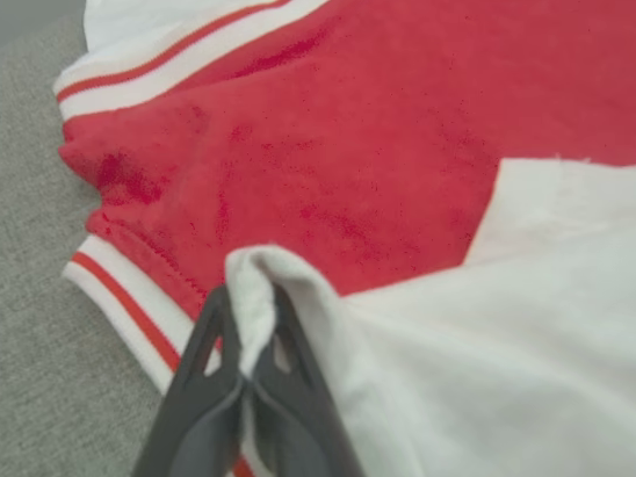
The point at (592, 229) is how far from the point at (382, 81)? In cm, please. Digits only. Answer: 7.2
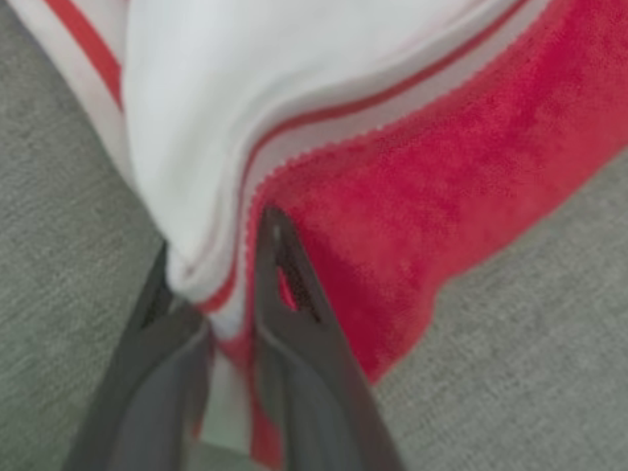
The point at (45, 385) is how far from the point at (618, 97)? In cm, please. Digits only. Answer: 11.7
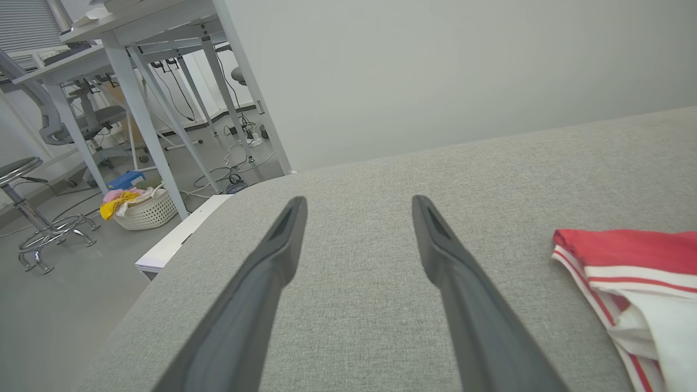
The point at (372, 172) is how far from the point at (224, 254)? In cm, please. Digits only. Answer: 23.8
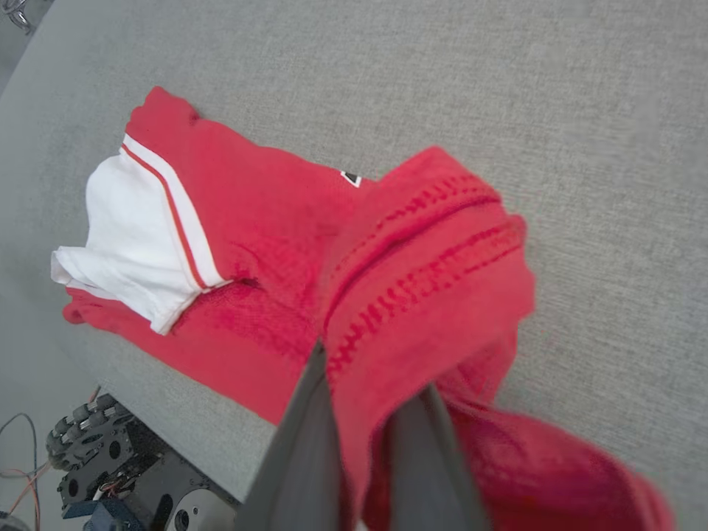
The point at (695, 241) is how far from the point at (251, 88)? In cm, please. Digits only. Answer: 26.4
